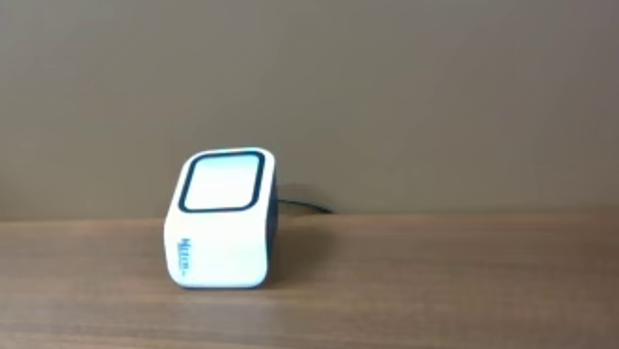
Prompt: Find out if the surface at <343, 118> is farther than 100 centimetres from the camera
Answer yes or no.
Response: no

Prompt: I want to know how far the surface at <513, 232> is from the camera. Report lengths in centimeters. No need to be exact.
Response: Its depth is about 58 centimetres.

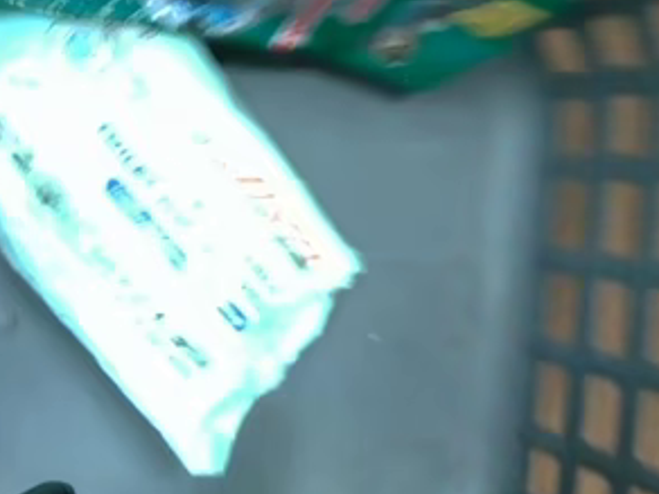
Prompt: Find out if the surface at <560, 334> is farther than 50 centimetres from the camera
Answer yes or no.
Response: no

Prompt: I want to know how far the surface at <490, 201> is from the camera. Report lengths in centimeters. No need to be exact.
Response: Its depth is about 27 centimetres.

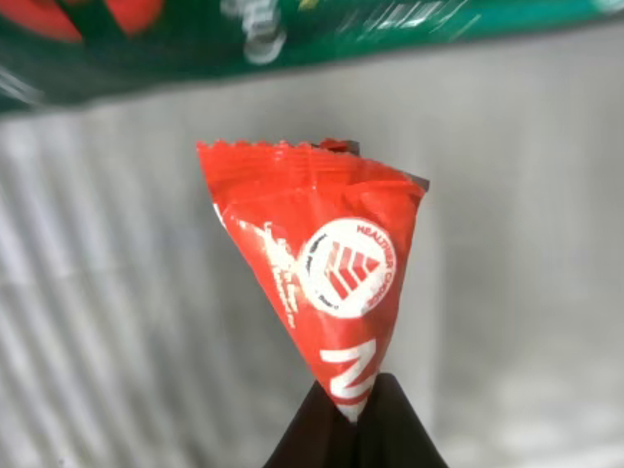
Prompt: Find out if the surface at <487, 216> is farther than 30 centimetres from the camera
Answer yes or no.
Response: no

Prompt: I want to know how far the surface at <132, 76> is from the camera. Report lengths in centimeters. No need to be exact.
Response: Its depth is about 12 centimetres.

